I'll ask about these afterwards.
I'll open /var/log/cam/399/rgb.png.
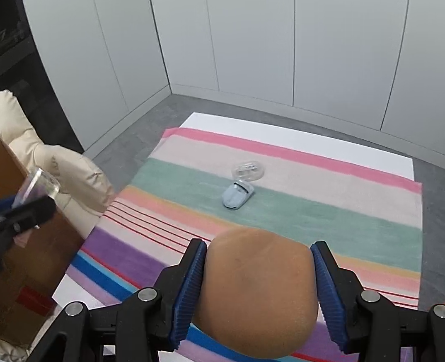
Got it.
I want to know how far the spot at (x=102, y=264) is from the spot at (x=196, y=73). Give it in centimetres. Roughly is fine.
136cm
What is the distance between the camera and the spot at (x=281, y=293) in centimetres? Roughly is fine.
9cm
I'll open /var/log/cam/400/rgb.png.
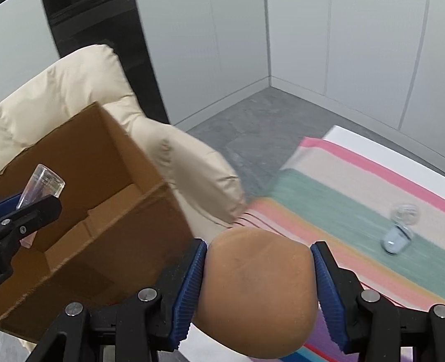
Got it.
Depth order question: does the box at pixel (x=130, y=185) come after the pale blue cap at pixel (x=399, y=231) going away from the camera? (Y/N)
Y
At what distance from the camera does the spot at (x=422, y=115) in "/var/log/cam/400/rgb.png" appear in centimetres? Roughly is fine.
88cm
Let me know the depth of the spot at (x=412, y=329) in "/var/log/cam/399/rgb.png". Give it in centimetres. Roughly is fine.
5cm
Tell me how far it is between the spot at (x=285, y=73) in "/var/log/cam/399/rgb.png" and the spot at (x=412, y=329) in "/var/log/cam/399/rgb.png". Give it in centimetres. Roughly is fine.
127cm
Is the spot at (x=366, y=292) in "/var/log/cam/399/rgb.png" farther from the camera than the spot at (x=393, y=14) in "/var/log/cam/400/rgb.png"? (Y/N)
N
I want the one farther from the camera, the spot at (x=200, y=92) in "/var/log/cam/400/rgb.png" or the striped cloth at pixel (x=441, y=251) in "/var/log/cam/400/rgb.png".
the spot at (x=200, y=92) in "/var/log/cam/400/rgb.png"
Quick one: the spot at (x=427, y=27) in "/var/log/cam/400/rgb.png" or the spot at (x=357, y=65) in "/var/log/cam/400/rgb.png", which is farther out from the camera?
the spot at (x=357, y=65) in "/var/log/cam/400/rgb.png"
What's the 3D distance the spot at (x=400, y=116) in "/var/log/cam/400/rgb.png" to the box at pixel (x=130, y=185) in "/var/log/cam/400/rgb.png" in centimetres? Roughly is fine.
118cm
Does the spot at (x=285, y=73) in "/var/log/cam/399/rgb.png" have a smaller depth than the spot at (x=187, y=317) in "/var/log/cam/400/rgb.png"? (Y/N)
N
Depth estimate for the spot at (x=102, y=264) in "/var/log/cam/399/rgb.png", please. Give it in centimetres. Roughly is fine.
39cm
